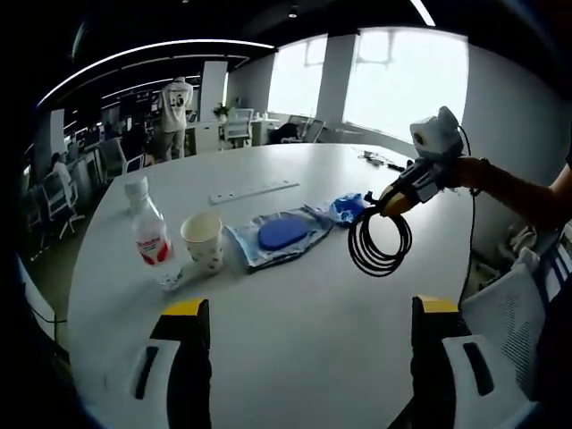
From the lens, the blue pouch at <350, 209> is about 48.7cm away.
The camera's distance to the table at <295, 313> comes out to 24.6cm.
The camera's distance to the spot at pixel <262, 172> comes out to 69.2cm.
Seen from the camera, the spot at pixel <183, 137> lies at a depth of 207.6cm.
